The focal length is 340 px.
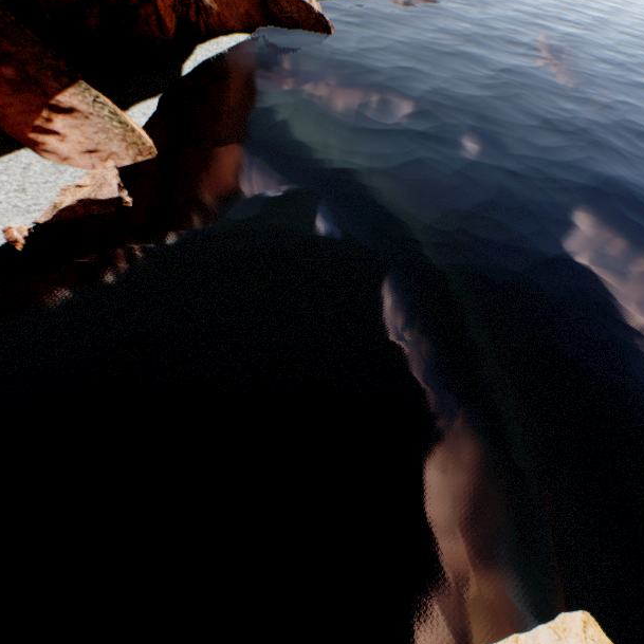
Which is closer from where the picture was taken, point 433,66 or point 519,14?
point 433,66

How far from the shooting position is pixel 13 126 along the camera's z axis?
35.6 feet

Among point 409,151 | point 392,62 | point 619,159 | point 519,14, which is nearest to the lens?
point 409,151

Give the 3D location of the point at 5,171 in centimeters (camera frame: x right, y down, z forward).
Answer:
(-960, -456, 1023)

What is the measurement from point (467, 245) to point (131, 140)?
13209mm

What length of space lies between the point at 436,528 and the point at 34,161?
15397mm

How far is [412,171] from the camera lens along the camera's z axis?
617 inches

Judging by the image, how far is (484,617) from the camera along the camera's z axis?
20.1 ft

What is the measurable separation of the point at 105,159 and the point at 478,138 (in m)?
18.8

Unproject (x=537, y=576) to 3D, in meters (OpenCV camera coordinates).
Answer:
(4.25, 5.03, 6.67)

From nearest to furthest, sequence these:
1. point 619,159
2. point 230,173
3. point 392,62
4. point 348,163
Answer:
point 230,173, point 348,163, point 619,159, point 392,62

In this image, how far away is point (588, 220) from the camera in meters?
15.8

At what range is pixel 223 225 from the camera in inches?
443

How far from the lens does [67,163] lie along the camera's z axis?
11362 millimetres

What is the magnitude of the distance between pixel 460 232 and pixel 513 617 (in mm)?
11620

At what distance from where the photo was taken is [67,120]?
38.1 ft

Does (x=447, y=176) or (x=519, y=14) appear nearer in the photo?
(x=447, y=176)

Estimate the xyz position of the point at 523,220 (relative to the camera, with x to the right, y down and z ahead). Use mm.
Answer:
(8736, -4394, 14756)

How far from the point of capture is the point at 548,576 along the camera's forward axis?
6.71 metres

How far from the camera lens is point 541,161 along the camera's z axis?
1891cm

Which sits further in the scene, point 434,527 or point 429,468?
point 429,468

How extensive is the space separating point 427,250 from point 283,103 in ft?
39.0

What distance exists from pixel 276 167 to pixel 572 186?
15279mm
